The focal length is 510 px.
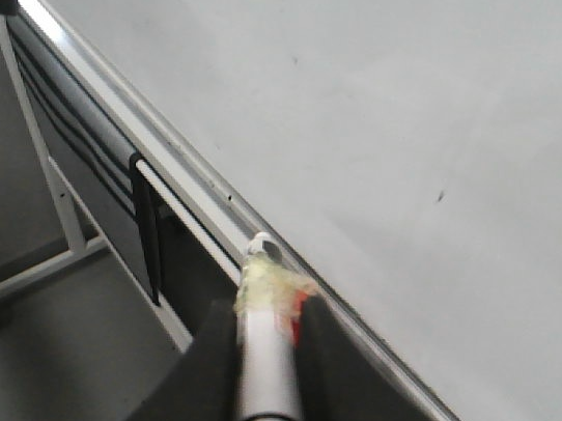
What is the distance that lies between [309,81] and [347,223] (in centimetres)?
7.9

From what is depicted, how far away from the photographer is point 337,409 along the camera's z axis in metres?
0.07

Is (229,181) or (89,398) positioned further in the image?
(89,398)

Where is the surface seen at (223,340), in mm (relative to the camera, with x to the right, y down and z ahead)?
(-10, 23, 92)

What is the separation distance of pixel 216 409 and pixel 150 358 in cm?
118.6

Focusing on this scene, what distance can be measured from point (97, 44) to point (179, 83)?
0.505ft

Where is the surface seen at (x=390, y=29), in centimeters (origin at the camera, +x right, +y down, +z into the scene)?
(4.2, -6.9, 19.6)

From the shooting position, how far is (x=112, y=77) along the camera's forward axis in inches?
18.20

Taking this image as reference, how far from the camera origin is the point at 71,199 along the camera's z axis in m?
1.15

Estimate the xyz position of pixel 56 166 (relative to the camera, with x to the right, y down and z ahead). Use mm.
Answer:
(-433, -85, 973)

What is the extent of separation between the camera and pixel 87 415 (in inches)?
43.08

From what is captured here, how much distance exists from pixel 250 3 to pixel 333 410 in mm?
228

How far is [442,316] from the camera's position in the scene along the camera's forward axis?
25.0 centimetres

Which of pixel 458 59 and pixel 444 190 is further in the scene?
pixel 444 190

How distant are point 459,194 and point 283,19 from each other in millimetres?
117

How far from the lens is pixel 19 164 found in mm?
1010

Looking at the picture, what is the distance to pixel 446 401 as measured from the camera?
0.897 feet

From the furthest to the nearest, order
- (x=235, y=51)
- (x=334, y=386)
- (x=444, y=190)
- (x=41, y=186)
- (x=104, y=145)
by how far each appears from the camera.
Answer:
(x=41, y=186) > (x=104, y=145) > (x=235, y=51) > (x=444, y=190) > (x=334, y=386)

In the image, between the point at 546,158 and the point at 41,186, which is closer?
the point at 546,158

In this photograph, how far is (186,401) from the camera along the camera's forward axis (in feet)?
0.24

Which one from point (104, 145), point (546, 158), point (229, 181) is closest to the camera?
point (546, 158)

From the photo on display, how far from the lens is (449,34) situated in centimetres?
17.7

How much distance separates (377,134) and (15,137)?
92.3 cm
